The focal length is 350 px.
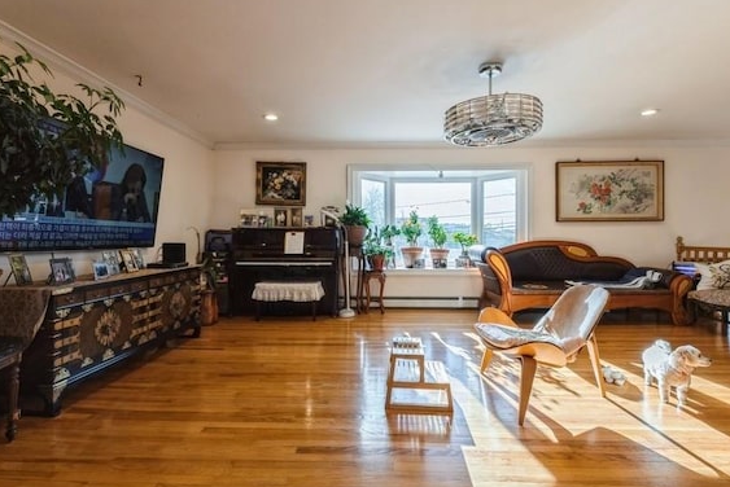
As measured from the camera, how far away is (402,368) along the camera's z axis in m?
2.59

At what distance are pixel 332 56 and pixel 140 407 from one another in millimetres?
2678

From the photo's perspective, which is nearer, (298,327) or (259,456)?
(259,456)

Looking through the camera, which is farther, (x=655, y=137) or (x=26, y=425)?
(x=655, y=137)

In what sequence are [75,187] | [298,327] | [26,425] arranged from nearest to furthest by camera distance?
[26,425], [75,187], [298,327]

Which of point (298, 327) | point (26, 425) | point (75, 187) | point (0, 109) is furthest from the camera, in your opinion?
point (298, 327)

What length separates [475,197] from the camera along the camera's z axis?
534 centimetres

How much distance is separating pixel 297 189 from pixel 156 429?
354 cm

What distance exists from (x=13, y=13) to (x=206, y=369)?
2614 mm

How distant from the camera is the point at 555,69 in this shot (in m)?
2.75

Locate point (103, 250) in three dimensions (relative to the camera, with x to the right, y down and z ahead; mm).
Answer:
(-2249, 59, 3020)

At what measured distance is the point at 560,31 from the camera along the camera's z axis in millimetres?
2237

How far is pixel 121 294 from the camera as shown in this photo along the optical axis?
2.53 m

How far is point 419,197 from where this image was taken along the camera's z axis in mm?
5359

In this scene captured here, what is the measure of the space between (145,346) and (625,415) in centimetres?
337

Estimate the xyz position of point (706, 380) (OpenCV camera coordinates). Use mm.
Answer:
(2503, 1002, 2564)

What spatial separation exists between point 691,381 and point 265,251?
13.9 ft

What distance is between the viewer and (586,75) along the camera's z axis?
113 inches

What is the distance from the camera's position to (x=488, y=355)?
2.60 meters

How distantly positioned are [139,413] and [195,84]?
103 inches

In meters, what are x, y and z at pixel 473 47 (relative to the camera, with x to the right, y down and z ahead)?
(0.76, -1.37, 2.42)

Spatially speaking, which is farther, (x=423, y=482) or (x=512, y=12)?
(x=512, y=12)

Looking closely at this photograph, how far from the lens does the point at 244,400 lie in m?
2.26
